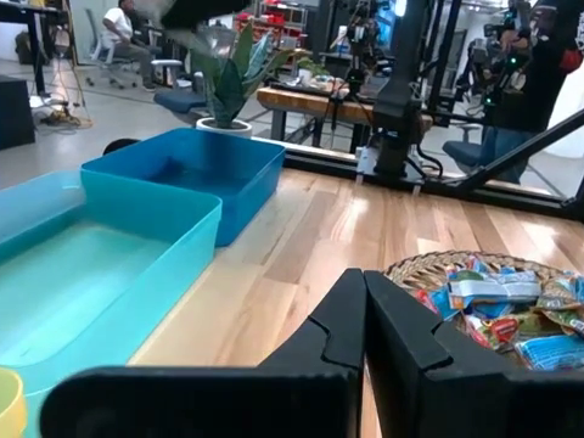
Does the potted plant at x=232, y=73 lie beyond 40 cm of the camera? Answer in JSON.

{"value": true}

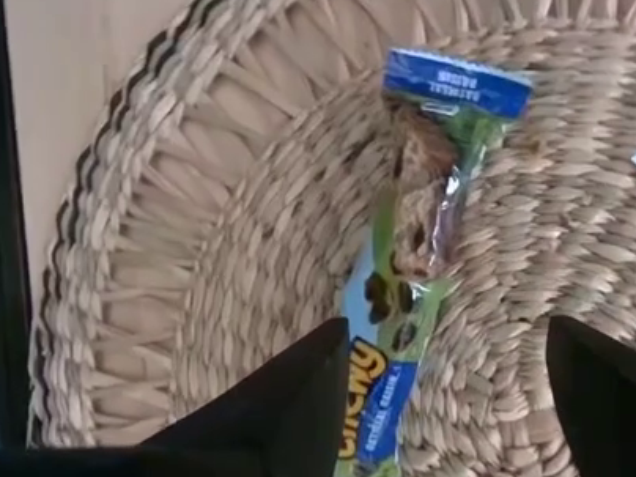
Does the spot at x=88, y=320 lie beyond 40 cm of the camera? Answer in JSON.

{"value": false}

